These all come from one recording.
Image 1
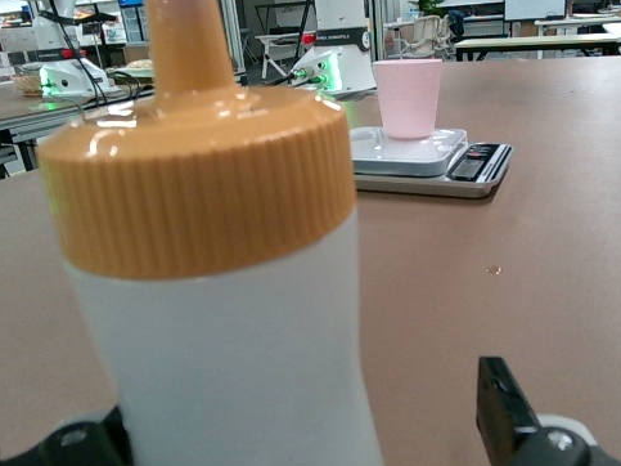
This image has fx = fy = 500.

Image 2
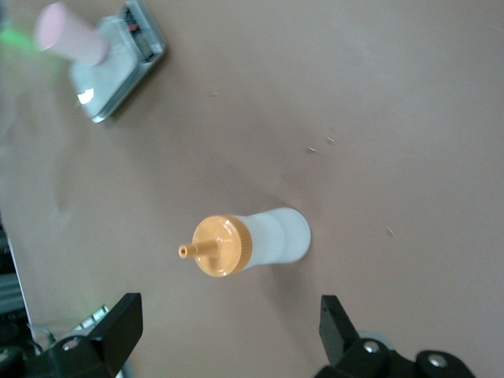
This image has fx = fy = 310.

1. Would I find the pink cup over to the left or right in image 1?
right
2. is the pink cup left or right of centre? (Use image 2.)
left
